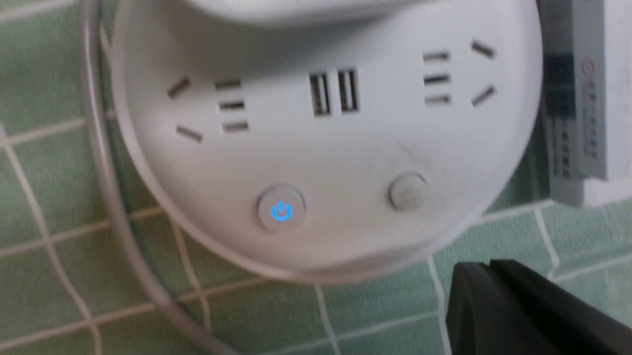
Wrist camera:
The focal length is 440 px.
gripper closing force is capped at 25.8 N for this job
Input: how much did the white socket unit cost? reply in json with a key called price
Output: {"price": "can't tell from the photo"}
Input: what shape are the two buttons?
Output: they're round
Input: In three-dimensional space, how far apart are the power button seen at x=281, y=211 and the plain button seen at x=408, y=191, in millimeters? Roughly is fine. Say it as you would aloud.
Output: Forty-two millimetres.
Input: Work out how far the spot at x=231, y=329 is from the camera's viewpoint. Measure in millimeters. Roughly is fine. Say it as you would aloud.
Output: One hundred ninety-one millimetres.
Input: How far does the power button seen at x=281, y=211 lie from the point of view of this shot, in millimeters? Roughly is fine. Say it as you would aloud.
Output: One hundred forty-three millimetres.
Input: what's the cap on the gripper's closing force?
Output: 25.8 N
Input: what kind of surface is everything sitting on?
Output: it's all on a green cloth with a pattern of pale crossing lines.
